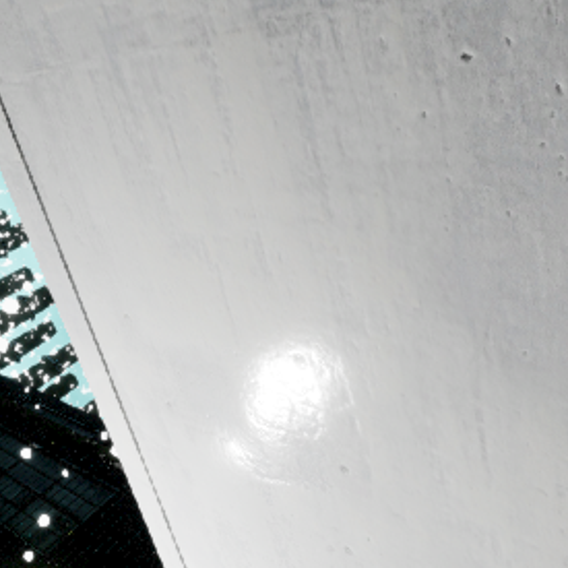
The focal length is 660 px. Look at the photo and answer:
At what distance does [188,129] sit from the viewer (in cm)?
221

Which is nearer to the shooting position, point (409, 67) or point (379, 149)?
point (409, 67)

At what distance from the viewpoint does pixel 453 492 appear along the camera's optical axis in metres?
2.28

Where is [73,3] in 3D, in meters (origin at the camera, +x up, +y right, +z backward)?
(1.00, -0.75, -2.26)

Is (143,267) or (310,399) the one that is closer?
(310,399)

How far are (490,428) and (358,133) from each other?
3.17 ft

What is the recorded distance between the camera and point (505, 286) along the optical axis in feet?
5.79

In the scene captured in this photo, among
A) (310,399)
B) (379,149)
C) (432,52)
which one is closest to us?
(432,52)

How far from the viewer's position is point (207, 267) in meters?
2.52

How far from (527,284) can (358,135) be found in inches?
23.1

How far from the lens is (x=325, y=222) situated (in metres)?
2.04

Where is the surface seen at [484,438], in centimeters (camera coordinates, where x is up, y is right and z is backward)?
(-47, 60, -208)

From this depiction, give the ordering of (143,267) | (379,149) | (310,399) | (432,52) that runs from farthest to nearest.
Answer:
(143,267) > (310,399) > (379,149) > (432,52)

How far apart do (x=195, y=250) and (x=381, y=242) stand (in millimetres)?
849

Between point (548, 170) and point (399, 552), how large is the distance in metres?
1.71

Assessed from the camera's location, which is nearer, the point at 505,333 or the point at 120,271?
the point at 505,333

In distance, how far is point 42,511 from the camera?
35.3 feet

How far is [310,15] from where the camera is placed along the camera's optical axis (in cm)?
171

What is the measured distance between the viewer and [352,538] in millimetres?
2806

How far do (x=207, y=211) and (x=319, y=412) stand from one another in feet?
2.83

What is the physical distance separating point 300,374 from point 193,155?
2.94ft

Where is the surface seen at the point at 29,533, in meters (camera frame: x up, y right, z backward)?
(-3.92, -4.04, -10.35)

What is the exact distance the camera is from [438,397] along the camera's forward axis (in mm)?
2109
